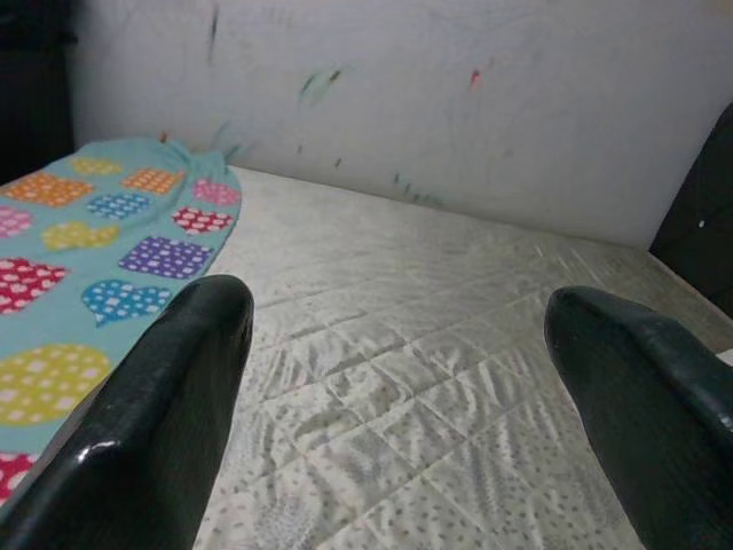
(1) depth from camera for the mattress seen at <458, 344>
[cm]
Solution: 82.7 cm
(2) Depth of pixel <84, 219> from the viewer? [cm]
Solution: 91.4 cm
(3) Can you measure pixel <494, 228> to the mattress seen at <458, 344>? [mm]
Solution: 683 mm
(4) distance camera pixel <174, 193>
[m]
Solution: 1.102 m
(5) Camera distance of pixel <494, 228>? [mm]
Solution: 1417 mm
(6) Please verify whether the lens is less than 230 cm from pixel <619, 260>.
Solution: yes
